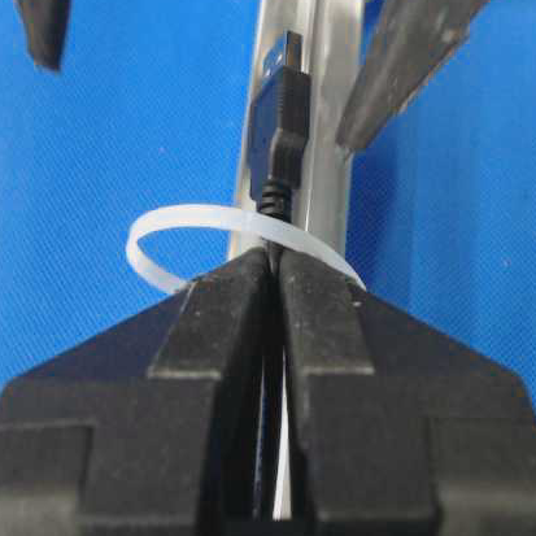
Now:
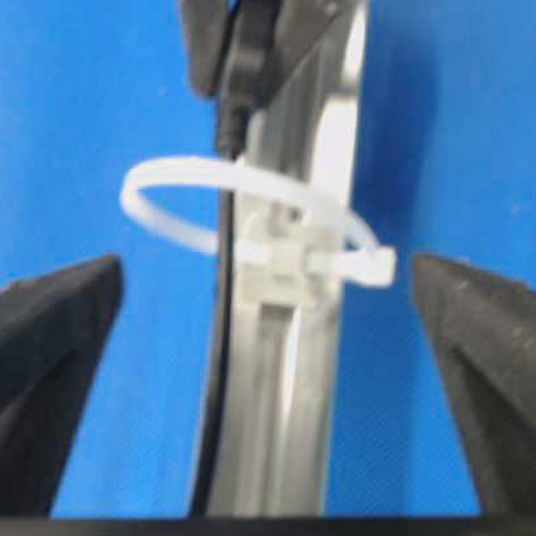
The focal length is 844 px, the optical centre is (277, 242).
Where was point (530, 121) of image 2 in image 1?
[520, 178]
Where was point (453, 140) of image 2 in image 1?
[446, 198]
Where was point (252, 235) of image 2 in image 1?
hidden
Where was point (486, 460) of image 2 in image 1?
on the gripper
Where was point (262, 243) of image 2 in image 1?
hidden
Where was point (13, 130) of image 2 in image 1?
[18, 190]
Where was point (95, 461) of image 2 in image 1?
hidden
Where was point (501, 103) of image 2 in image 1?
[492, 161]
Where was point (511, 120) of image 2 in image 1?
[502, 177]
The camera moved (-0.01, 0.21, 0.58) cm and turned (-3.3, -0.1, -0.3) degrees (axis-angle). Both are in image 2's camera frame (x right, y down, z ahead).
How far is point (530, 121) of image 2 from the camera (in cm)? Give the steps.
In image 1: (520, 178)
Lens distortion: small
With the camera's turn undone = (520, 178) rotated by (3.3, 0.1, 0.3) degrees = (524, 130)
Shift in y = 130 − 121 = 9 px, too small to triangulate
Depth by eye ≈ 24.9 cm
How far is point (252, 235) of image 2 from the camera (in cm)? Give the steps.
In image 1: hidden, so can't triangulate
Depth by eye ≈ 19.5 cm
